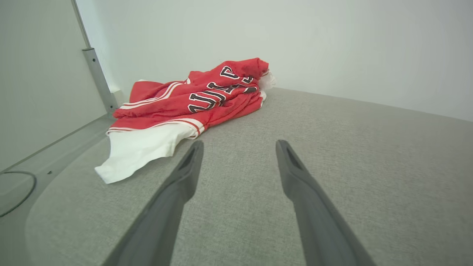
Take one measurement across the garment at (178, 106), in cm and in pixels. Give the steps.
True size ≈ 29.9 cm
Opposite edges: (110, 141), (266, 62)
Size in pixels = √((266 - 110)² + (141 - 62)²) = 175 px
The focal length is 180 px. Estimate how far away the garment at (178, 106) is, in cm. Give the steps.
Distance = focal length × true size / size in pixels = 180 × 29.9 / 175 = 30.8 cm
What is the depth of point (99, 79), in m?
0.791
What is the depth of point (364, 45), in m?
0.537
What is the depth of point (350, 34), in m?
0.535
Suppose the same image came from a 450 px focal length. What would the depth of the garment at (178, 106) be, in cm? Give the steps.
Distance = focal length × true size / size in pixels = 450 × 29.9 / 175 = 76.9 cm
